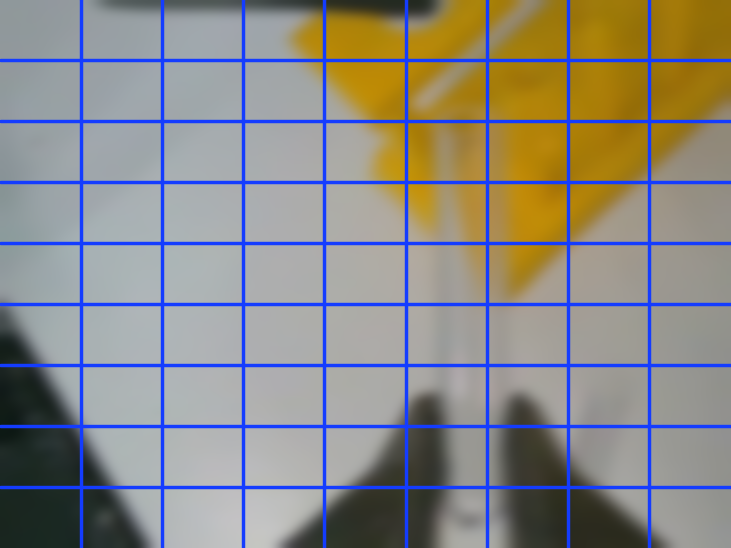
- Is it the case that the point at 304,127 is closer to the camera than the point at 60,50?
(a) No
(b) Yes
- (b) Yes
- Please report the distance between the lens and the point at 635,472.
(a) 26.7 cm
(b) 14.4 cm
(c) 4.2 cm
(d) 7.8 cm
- (a) 26.7 cm
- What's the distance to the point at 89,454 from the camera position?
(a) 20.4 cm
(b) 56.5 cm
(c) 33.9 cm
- (c) 33.9 cm
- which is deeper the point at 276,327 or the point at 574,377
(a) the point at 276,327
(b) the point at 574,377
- (a) the point at 276,327
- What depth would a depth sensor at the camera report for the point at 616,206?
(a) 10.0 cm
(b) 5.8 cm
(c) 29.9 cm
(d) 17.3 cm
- (c) 29.9 cm
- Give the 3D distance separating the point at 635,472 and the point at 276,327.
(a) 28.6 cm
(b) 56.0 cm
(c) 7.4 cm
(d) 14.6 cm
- (d) 14.6 cm
